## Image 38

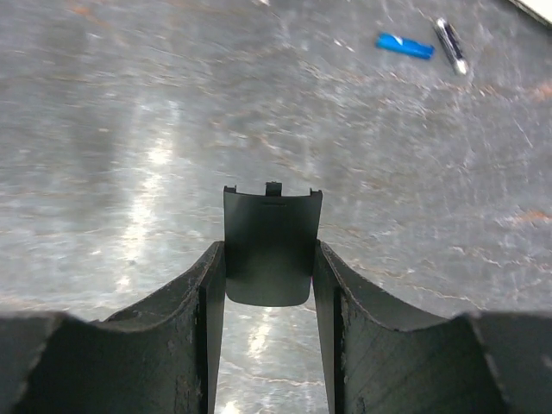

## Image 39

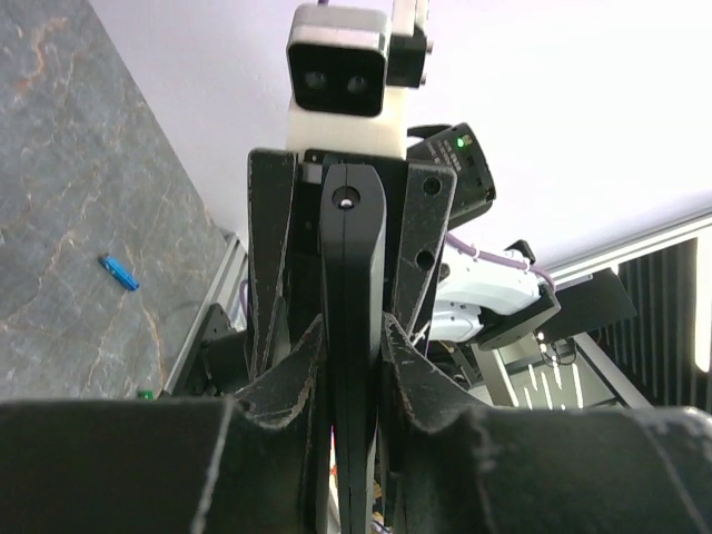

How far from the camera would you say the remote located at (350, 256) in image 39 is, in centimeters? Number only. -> 8.7
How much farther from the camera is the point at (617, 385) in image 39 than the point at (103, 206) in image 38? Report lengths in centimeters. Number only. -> 368.4
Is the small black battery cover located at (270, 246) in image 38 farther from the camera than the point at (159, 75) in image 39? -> No.
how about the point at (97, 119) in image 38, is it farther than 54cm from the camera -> No.
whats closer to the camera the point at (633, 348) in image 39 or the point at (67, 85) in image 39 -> point at (67, 85) in image 39
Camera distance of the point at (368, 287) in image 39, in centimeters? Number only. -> 9.0
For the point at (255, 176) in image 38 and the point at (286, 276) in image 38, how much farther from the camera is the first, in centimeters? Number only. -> 12.0
